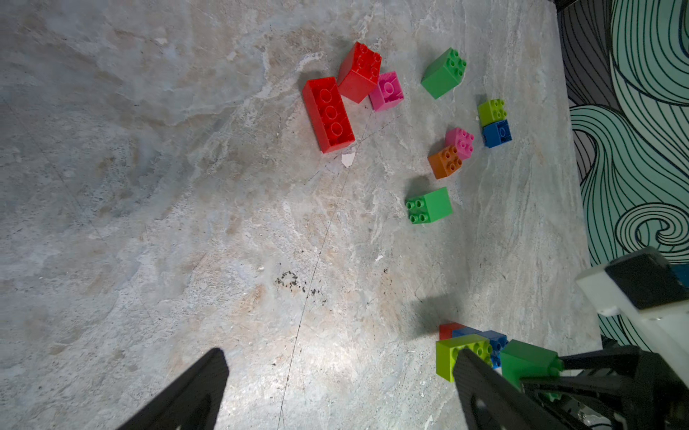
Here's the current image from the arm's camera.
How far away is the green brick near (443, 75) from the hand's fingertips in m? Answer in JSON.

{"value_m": 0.343}

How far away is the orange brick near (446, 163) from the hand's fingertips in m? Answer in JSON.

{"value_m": 0.293}

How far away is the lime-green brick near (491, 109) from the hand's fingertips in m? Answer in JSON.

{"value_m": 0.421}

